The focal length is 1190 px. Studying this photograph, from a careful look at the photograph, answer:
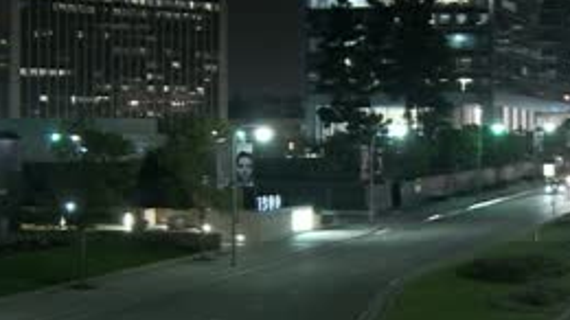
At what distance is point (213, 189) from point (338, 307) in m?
24.6

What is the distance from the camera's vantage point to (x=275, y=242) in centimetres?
7239

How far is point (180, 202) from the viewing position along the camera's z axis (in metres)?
72.2

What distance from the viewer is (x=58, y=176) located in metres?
69.7

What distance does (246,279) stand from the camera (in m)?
55.5

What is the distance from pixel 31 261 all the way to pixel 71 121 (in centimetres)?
1188

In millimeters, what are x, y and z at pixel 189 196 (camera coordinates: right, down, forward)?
(-5366, 2038, 68591)

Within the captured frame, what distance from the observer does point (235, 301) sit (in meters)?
48.0

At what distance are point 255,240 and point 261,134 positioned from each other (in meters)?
7.50

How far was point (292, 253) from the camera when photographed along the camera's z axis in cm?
6614

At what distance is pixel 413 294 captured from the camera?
47260 millimetres

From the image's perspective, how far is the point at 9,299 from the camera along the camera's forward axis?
49021 mm

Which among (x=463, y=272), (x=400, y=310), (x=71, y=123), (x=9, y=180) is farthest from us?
(x=9, y=180)

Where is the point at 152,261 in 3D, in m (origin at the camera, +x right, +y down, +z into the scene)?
(-6.71, 5.19, 62.01)

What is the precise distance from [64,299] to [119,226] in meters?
25.4

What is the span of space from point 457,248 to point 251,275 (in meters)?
14.5

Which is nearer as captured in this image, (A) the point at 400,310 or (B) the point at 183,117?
(A) the point at 400,310

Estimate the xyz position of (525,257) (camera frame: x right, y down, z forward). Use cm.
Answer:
(1148, 469, 5637)

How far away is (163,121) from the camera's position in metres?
70.6

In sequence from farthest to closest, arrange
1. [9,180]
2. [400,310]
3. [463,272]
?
[9,180] > [463,272] > [400,310]

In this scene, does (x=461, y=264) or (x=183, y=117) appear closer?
(x=461, y=264)

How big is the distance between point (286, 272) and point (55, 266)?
10789 millimetres
